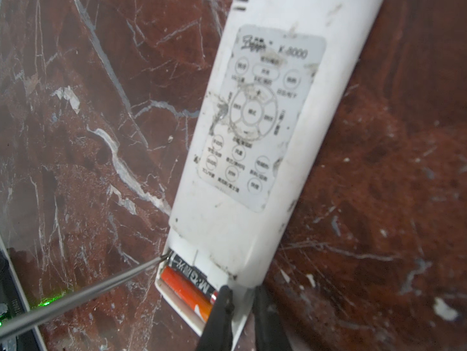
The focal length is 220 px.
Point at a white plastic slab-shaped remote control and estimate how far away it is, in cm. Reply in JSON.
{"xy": [298, 24], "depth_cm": 7.3}
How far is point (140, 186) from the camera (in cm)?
14.6
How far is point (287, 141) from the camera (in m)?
0.076
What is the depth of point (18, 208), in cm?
26.2
